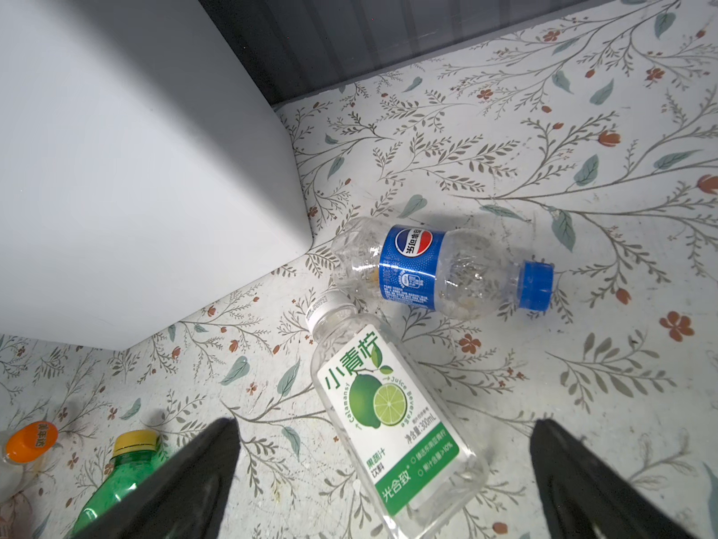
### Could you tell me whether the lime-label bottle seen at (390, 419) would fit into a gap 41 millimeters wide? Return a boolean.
false

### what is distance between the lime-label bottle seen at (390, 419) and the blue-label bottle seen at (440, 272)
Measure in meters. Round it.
Approximately 0.09 meters.

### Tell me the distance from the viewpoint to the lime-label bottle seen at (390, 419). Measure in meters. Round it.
Somewhere near 0.19 meters.

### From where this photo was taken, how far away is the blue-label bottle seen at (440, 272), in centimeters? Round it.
Estimated at 20 centimeters.

